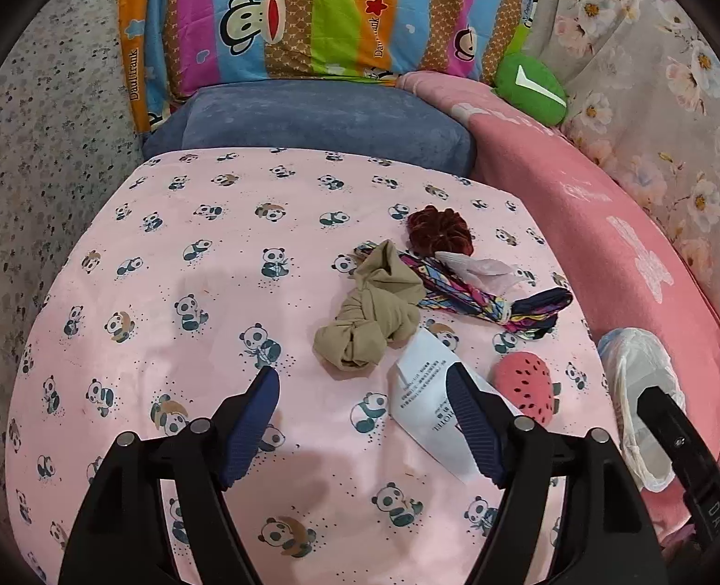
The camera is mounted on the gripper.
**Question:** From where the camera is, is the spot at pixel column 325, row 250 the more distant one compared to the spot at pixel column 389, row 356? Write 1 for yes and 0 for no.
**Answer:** 1

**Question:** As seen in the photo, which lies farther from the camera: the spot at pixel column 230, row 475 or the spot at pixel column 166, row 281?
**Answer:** spot at pixel column 166, row 281

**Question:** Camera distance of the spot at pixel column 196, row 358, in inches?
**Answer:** 7.5

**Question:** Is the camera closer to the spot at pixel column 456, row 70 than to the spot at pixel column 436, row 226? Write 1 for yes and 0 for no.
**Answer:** 0

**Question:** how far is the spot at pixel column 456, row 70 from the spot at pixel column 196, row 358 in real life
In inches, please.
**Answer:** 47.4

